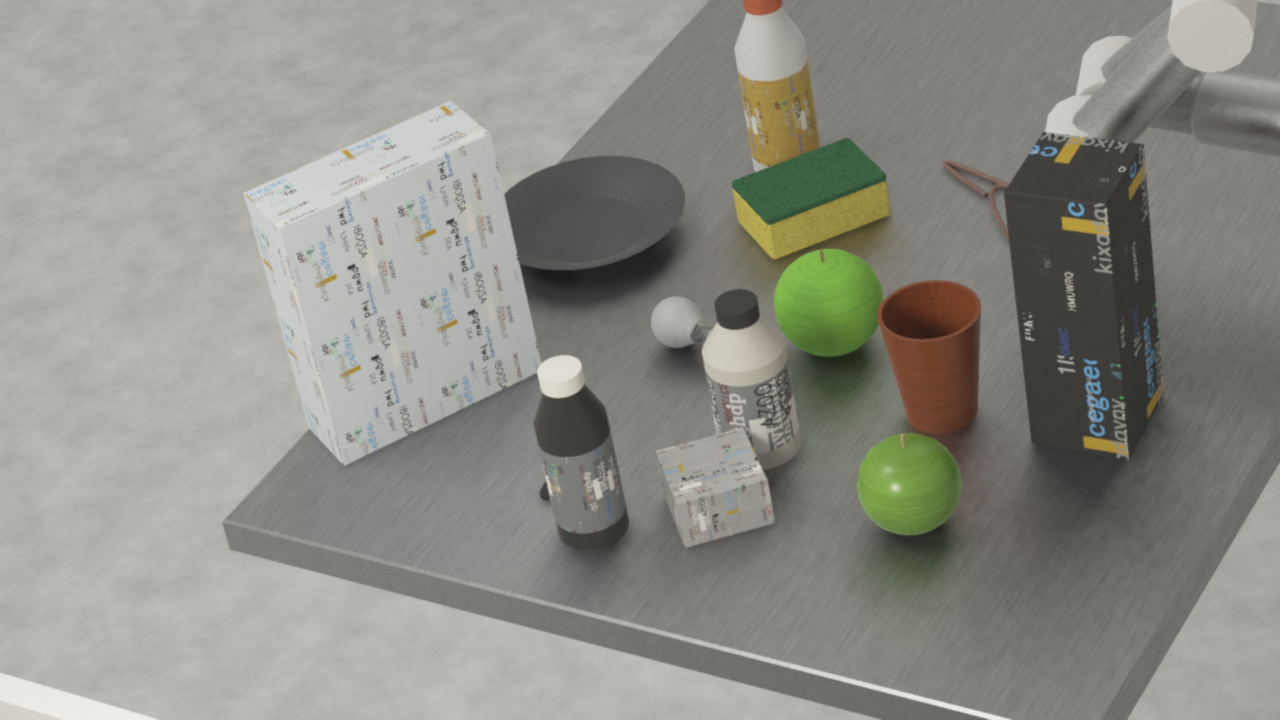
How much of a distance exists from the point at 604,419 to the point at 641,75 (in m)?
0.61

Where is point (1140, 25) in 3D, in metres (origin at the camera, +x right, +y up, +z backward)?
(0.414, 0.276, -2.658)

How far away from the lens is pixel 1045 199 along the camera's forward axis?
210.4cm

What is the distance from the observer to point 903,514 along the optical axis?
2.15m

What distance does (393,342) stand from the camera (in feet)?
7.60

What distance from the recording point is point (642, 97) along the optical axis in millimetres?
2692

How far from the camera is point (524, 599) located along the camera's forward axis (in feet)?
7.20

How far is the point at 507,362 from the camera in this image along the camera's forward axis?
2381 mm

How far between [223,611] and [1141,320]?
1.68m

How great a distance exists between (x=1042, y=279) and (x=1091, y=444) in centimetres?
13.8

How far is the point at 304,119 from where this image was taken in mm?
4468

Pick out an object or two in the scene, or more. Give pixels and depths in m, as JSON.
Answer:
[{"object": "bulb", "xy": [679, 323], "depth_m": 2.373}]

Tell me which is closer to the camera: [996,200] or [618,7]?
[996,200]

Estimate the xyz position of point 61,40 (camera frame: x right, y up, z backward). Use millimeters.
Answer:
(-857, 473, -4763)

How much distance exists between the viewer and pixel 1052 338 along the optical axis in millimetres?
2173

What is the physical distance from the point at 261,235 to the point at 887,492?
484 mm

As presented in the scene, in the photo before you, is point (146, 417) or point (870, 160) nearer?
point (870, 160)
